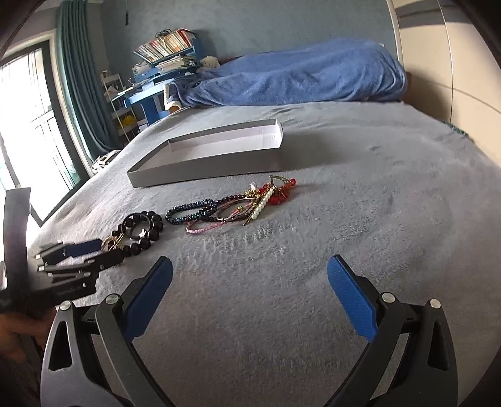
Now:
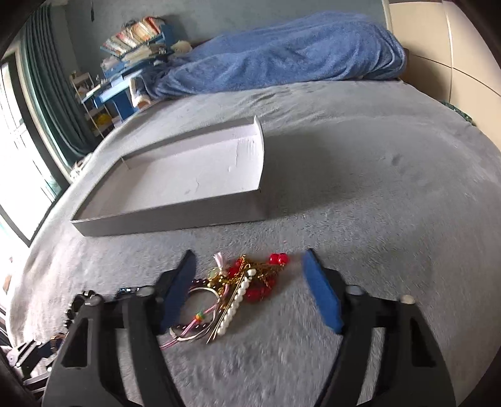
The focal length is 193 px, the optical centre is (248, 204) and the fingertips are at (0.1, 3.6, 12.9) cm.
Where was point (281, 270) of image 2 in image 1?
[292, 189]
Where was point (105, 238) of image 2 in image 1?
[156, 186]
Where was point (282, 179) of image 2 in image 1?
[293, 154]
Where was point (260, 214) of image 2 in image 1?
[279, 167]
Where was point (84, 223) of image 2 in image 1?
[141, 172]
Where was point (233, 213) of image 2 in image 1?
[261, 166]
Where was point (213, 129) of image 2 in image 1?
[243, 126]
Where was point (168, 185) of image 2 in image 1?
[212, 153]
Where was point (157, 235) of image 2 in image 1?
[206, 180]
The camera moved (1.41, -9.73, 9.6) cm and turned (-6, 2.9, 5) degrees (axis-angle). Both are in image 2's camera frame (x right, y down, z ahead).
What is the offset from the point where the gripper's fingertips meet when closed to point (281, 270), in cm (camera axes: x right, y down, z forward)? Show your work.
In image 1: (292, 189)
Lens distortion: small
Without the rotation = (292, 189) rotated by (6, -2.9, -5) degrees = (280, 165)
Disparity in y = 165 − 270 = -105 px
Pixels from centre = 165 − 204 = -39 px
Depth = (focal length × move down − pixels from centre × move ahead) / disparity = (193 × (-9.73) − (-39) × 9.6) / (-105) = (-1877.89 − (-374.4)) / (-105) = -1503.49 / (-105) = 14.3 cm
Right of the camera ≈ 2.6 cm
Down from the camera ≈ 5.2 cm
From the fingertips = (right, down, depth) − fingertips = (2.6, 5.2, 14.3) − (0.1, 3.6, 12.9) = (2.5, 1.6, 1.4) cm
Between the fingers? no
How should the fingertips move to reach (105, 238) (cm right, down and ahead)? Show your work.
In image 1: (156, 186)
Lens distortion: too large to triangulate
Depth by eye ≈ 21.2 cm
Right of the camera ≈ -19.9 cm
Down from the camera ≈ 4.7 cm
From the fingertips = (right, down, depth) − fingertips = (-19.9, 4.7, 21.2) − (0.1, 3.6, 12.9) = (-20.0, 1.1, 8.3) cm
Between the fingers? no
